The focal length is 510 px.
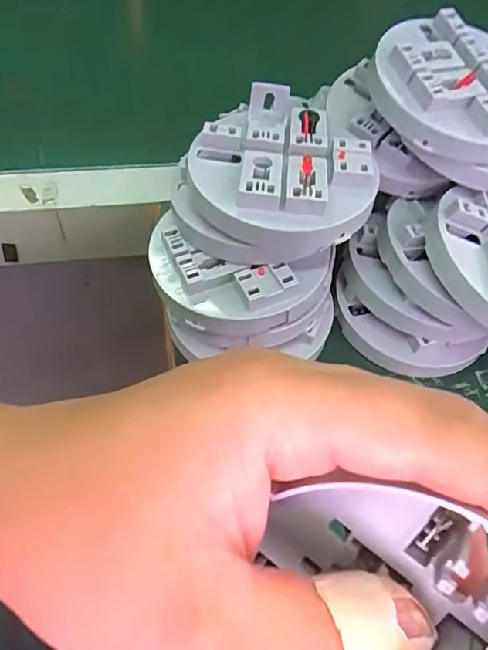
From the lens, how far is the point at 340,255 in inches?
12.16

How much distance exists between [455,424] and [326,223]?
16.4cm

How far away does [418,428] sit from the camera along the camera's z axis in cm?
10.8

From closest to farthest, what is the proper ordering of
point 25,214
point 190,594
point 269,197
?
point 190,594 < point 269,197 < point 25,214

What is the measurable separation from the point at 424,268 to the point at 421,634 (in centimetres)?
21.2

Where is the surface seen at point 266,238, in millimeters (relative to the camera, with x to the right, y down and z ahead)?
(11, -44, 259)

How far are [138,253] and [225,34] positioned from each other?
645 mm

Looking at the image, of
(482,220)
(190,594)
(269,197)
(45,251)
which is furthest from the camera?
(45,251)

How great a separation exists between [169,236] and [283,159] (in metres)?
0.076

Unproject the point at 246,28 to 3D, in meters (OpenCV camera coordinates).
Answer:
(0.005, -0.522, 0.893)

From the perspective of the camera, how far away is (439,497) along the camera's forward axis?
0.112 m

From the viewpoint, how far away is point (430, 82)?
0.901ft

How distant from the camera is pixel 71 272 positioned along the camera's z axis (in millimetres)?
430

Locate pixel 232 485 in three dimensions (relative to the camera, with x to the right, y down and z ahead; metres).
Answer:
(-0.003, 0.035, 0.110)

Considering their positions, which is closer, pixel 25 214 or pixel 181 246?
pixel 181 246

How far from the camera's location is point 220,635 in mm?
102

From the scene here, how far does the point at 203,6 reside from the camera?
2.624 feet

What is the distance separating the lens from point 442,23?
1.014ft

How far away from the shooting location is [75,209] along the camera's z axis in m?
0.369

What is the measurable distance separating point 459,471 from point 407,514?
2.8 cm

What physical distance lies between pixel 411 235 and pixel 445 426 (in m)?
0.205

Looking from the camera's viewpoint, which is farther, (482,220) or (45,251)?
(45,251)
